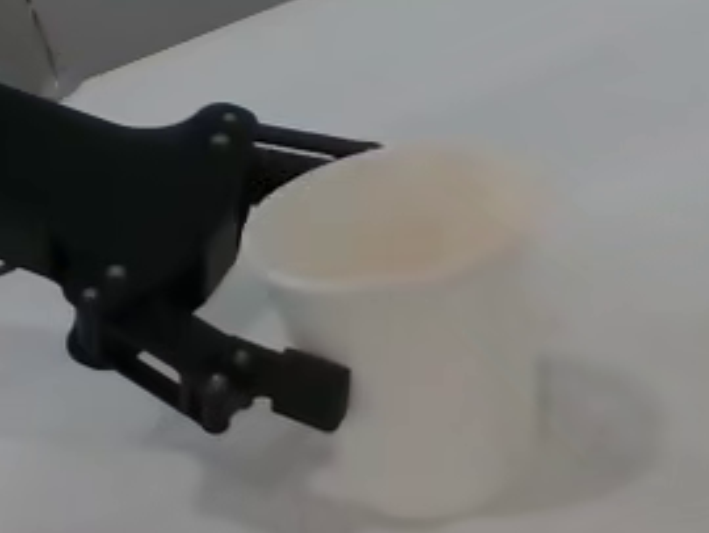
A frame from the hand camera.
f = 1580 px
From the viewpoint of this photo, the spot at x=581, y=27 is 67.9 centimetres away.
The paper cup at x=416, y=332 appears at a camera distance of 38.3 centimetres.
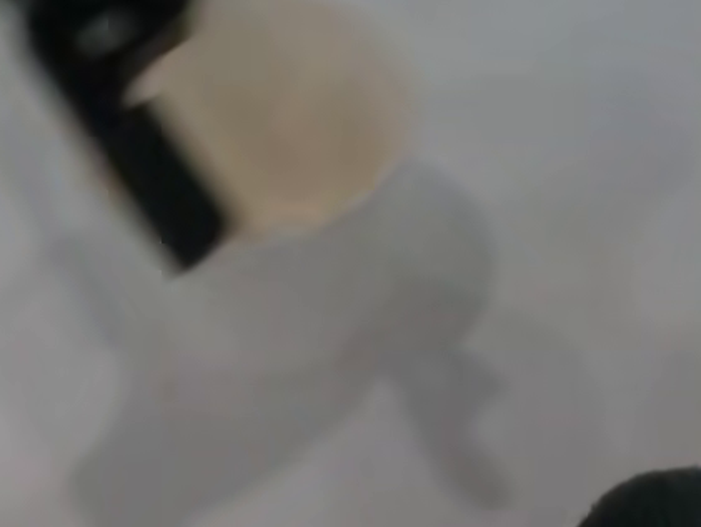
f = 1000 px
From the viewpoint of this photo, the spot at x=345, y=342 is 28.3 centimetres away.
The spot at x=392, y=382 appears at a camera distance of 27.6 centimetres.
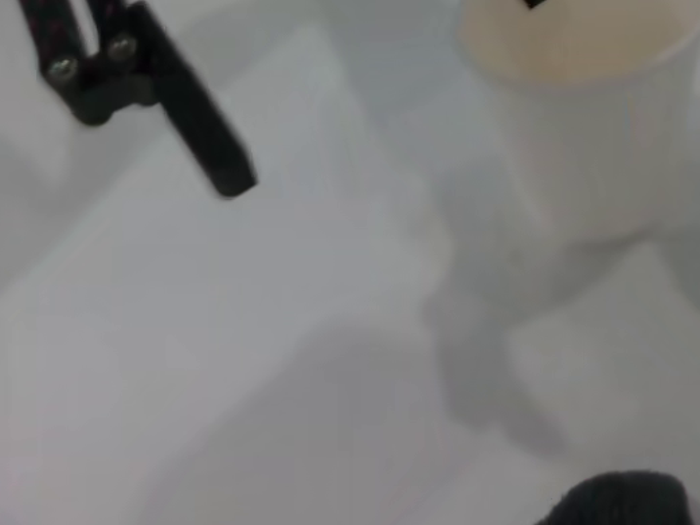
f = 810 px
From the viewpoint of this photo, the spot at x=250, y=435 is 28.1 centimetres away.
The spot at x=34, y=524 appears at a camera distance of 28.6 centimetres.
